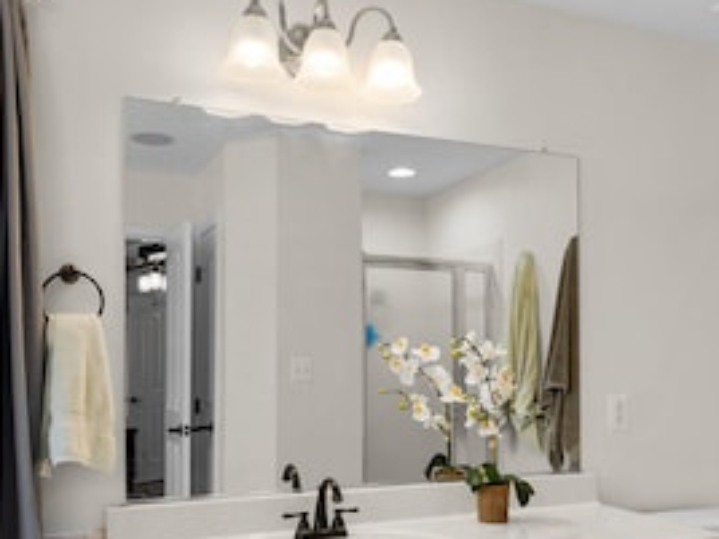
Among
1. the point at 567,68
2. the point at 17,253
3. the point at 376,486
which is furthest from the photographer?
the point at 567,68

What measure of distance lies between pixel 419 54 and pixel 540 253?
739 mm

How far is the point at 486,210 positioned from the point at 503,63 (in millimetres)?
490

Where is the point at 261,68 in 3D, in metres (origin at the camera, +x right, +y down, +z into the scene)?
(-0.26, -0.52, 2.29)

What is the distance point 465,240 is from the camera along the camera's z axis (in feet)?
8.65

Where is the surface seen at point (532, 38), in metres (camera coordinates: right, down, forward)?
(0.57, -0.74, 2.83)

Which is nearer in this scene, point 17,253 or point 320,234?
point 17,253

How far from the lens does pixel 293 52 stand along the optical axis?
239 cm

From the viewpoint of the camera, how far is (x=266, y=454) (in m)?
2.29

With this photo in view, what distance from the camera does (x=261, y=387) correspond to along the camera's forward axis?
7.56ft

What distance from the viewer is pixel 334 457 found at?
7.78 feet

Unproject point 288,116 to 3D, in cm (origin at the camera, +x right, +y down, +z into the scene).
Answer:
(-20, -42, 244)

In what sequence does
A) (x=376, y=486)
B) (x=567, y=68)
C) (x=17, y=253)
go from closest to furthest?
1. (x=17, y=253)
2. (x=376, y=486)
3. (x=567, y=68)

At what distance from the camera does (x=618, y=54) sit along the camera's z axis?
297cm

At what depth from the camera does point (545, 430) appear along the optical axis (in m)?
2.67

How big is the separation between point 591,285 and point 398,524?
3.55 feet

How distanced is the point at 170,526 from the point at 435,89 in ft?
4.99

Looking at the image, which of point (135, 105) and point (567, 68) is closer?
point (135, 105)

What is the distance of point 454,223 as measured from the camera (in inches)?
103

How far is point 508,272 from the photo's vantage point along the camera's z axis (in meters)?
2.68

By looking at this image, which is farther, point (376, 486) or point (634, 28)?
point (634, 28)

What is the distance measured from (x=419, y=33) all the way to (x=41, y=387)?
1.53 meters

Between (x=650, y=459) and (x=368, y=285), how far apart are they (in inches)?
49.0
